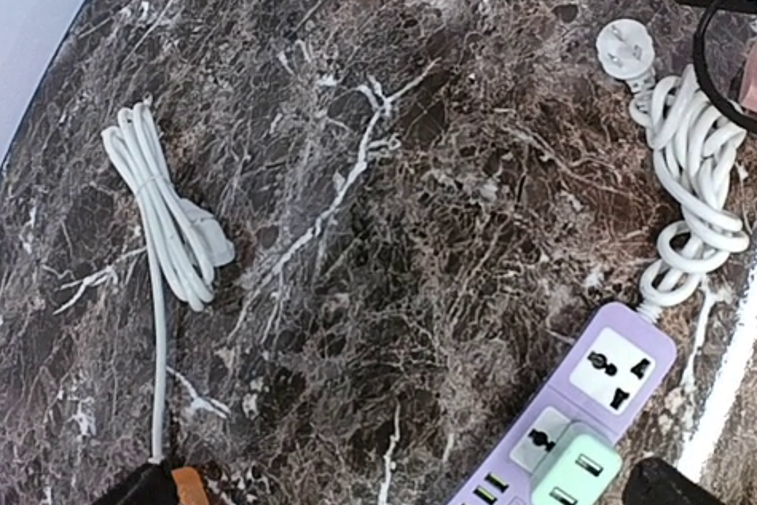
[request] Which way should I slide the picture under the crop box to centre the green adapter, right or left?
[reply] left
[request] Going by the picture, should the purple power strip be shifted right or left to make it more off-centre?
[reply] right
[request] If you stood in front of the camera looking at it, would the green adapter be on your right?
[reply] no
